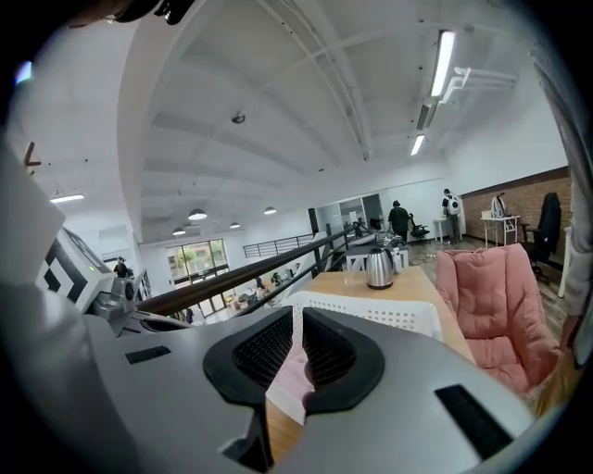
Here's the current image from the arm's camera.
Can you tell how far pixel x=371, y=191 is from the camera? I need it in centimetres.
About 490.5 centimetres.
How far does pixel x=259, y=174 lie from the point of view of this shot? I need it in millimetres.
Roughly 4964 millimetres from the viewpoint.
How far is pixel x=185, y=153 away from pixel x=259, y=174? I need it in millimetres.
They're about 2739 millimetres apart.
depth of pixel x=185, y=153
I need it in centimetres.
Its depth is about 260.5 centimetres.
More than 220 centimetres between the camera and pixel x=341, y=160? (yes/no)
yes
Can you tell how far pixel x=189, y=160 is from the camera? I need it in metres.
Its depth is about 2.919 metres.
